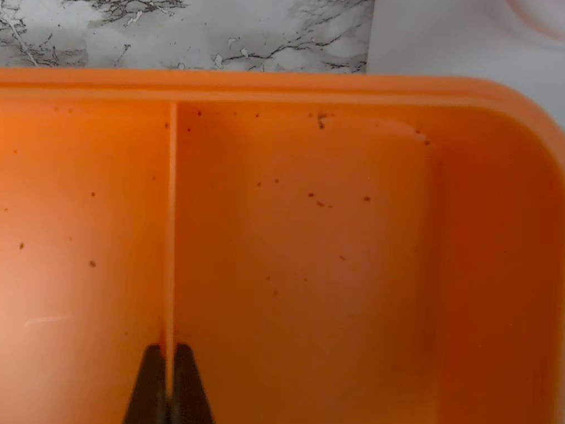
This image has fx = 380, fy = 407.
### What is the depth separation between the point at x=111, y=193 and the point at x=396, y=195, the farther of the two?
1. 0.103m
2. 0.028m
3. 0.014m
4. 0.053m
2

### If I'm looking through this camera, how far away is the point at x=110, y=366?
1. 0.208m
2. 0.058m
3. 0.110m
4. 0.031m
3

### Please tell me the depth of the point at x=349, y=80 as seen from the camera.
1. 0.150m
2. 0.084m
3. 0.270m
2

